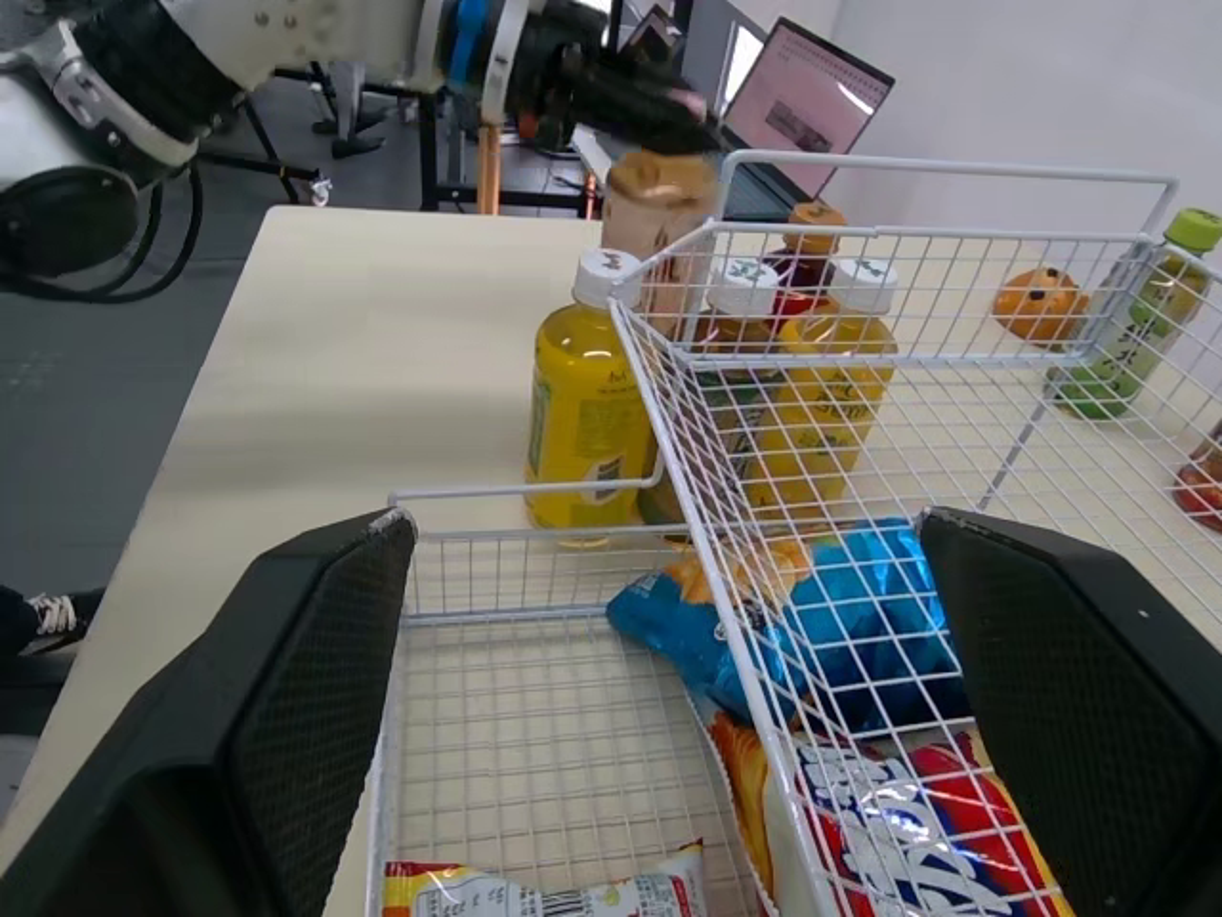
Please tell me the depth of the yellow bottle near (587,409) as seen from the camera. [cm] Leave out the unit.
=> 33.6
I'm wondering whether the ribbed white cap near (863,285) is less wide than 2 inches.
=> Yes.
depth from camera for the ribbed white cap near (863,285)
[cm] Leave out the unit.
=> 33.7
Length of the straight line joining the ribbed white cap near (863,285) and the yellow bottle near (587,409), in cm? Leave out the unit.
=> 13.7
